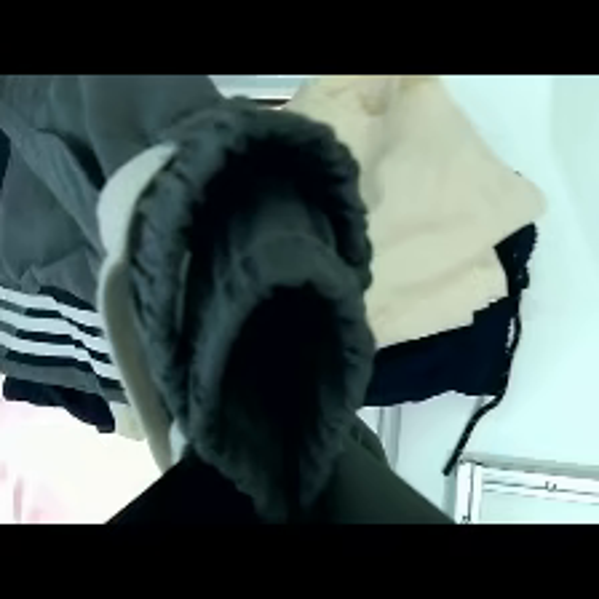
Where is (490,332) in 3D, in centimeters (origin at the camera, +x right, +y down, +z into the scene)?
(20.0, 0.0, 53.2)

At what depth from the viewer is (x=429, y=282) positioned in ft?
1.719

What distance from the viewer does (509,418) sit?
550 mm

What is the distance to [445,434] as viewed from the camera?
22.13 inches

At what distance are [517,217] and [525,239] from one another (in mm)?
22

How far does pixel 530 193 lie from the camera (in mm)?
508

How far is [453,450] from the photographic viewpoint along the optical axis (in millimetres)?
559

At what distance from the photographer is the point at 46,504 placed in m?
0.644

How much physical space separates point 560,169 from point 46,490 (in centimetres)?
58.6

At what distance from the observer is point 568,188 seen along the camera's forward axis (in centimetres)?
53.8

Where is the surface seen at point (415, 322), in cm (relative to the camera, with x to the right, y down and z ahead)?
(13.5, -0.9, 53.2)

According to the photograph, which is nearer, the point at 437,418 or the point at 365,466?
the point at 365,466

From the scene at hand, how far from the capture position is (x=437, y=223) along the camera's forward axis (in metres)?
0.514

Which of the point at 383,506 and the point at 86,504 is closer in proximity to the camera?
the point at 383,506

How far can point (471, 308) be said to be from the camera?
526mm

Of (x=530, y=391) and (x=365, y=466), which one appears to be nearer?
(x=365, y=466)

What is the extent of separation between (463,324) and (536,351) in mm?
75

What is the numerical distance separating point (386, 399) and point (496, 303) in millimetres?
126

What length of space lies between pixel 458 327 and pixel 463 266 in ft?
0.176

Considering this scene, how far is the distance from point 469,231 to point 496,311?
0.242ft

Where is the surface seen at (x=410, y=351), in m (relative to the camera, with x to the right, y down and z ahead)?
(0.132, 0.017, 0.537)
